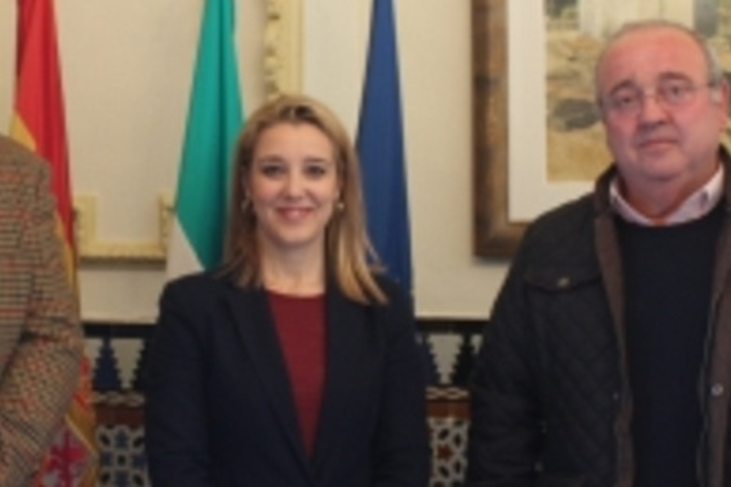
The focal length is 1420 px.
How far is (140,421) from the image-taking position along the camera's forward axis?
2.98m

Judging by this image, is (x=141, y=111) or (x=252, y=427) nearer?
(x=252, y=427)

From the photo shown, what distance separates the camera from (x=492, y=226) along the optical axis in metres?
3.24

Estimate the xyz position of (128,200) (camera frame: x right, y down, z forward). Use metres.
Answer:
(-0.54, -0.10, 3.24)

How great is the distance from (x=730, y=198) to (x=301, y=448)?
0.72 m

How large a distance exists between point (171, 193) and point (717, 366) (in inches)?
60.0

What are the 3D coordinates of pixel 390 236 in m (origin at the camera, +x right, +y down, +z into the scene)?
(0.05, -0.01, 2.86)

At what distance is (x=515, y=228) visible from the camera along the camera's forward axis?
127 inches

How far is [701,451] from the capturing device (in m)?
2.02

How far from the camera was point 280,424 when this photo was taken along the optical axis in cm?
207

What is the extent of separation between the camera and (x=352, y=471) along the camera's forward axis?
212 centimetres

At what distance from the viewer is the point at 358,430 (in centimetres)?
212

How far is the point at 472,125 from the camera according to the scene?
3274mm

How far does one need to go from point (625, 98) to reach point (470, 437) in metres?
0.56

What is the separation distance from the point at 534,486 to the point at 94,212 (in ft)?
4.81

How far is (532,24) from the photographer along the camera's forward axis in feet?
10.6

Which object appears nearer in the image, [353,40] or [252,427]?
[252,427]

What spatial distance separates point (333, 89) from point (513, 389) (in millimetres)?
1304

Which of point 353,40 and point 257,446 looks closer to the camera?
point 257,446

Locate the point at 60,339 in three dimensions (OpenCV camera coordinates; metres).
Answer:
(-0.46, 0.15, 2.13)

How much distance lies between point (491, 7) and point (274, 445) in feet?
4.92
